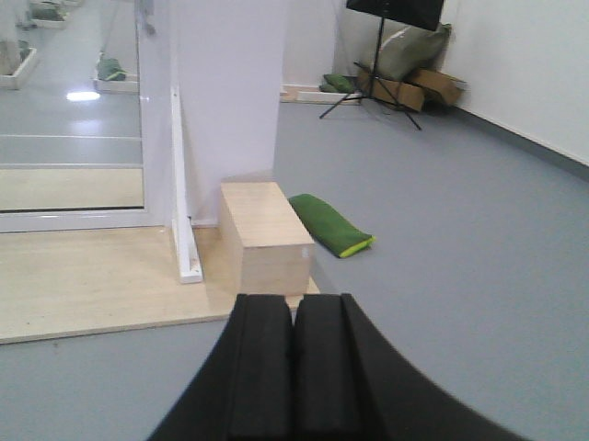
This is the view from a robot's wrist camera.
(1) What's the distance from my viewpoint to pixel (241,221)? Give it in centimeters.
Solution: About 153.3 centimeters.
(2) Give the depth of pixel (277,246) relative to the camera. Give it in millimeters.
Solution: About 1425 millimeters.
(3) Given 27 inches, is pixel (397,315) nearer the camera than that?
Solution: No.
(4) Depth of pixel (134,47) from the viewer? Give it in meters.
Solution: About 1.556 meters.
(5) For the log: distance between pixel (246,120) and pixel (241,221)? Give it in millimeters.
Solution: About 440 millimeters.
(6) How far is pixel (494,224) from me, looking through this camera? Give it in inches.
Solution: About 89.3 inches.
